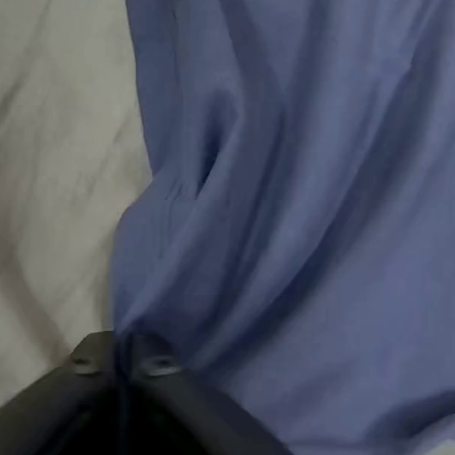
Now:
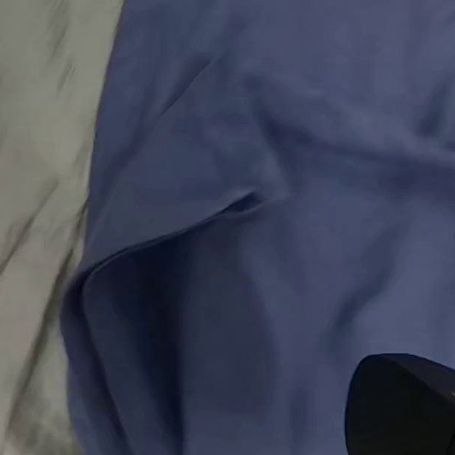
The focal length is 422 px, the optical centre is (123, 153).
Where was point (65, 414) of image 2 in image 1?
out of view
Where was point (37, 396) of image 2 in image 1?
out of view
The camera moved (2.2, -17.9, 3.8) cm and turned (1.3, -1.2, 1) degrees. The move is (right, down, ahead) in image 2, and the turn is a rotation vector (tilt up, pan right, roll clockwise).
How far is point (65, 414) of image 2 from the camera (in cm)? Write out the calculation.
Same point in image 1: out of view, so can't triangulate
Depth: about 13.5 cm
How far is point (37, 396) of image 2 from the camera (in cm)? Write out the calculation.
Same point in image 1: out of view, so can't triangulate
Depth: about 13.8 cm
